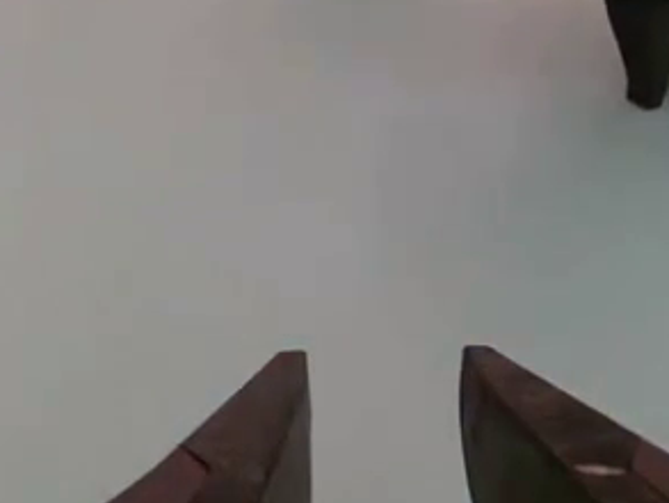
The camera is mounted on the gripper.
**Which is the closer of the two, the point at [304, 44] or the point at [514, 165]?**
The point at [514, 165]

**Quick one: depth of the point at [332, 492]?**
Around 176 mm

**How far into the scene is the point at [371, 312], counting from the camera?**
Around 211 mm

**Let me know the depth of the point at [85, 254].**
Around 218 mm

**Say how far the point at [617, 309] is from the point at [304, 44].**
Around 154 mm

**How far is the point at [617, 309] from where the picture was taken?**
Around 216 mm

